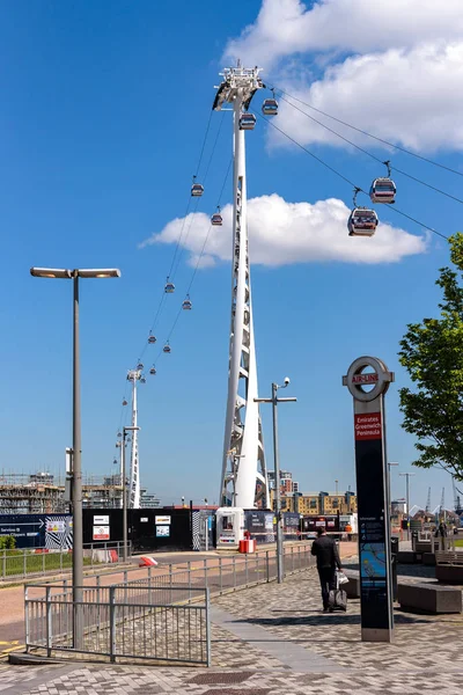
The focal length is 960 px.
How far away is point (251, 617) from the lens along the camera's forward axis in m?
20.8

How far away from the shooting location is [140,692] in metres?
12.4

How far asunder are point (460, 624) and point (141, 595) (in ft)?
20.1

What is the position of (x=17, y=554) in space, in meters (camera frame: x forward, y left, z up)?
(43.22, 9.61, -9.30)

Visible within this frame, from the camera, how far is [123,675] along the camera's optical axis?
13.9 meters

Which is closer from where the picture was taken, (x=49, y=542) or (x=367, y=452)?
(x=367, y=452)

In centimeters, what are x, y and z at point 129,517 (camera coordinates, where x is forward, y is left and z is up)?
(5612, 599, -991)

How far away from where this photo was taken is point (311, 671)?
1334 cm

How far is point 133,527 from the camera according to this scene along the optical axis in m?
56.2

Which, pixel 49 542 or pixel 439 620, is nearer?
pixel 439 620

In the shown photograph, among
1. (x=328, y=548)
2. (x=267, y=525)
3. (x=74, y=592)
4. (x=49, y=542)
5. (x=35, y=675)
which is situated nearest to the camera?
(x=35, y=675)

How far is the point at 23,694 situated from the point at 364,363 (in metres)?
8.04

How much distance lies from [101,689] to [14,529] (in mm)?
35485

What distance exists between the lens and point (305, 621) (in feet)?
64.3

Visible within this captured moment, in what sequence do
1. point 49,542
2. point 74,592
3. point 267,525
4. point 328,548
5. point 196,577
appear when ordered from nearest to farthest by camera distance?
point 74,592
point 328,548
point 196,577
point 49,542
point 267,525

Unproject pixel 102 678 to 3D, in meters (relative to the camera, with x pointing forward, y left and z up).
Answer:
(13.73, 1.84, -4.72)

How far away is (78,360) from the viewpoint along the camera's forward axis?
18.6 meters

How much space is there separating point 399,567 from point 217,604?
14.7m

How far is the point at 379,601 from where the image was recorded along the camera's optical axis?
52.7ft

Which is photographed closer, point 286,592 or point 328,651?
point 328,651

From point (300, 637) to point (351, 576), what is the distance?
7.78 m

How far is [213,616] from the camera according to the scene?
69.6 feet

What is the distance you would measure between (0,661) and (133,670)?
3.16 metres
